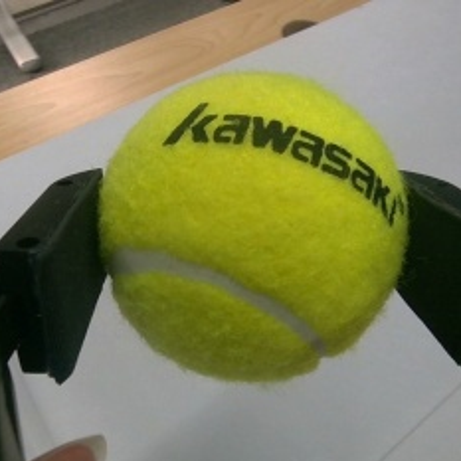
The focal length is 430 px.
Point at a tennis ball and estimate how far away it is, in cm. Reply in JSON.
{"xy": [252, 192], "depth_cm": 7.7}
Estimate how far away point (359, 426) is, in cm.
22.2
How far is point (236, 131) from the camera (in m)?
0.08
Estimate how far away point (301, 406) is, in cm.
22.5
